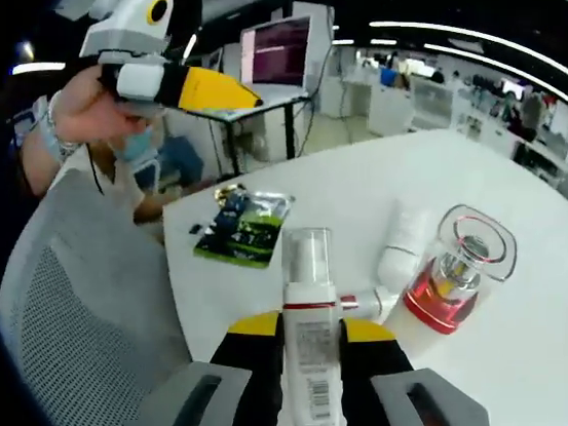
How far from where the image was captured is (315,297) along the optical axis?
10.0 centimetres

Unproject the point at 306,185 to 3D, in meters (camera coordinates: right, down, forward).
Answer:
(0.043, -0.053, 0.412)

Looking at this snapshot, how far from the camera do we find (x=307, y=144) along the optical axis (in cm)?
258.2

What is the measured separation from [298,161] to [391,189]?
22.3 cm

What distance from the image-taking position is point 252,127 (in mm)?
1969

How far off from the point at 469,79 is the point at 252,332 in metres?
5.602

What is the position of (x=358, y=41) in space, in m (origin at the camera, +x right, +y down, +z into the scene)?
(1.477, -3.818, 3.483)

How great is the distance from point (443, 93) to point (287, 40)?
1.548 meters

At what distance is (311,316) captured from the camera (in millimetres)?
98

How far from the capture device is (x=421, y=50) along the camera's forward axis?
2944mm

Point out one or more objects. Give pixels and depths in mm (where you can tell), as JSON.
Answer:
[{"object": "small white bottle", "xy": [308, 299], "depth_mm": 100}, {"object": "short red-marked tube", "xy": [362, 300], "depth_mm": 186}, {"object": "white table", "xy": [548, 268]}, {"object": "red-collared bottle", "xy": [456, 278], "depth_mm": 67}, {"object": "white tube", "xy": [405, 239], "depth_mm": 242}]

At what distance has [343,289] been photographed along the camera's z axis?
9.06 inches

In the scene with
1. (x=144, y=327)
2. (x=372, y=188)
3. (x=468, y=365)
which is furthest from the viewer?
(x=372, y=188)

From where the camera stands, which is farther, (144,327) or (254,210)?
(254,210)

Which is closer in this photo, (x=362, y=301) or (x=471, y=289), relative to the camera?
(x=471, y=289)

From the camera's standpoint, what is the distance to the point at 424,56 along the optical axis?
9.850ft

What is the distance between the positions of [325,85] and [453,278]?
3901 millimetres

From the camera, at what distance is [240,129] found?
6.742 feet
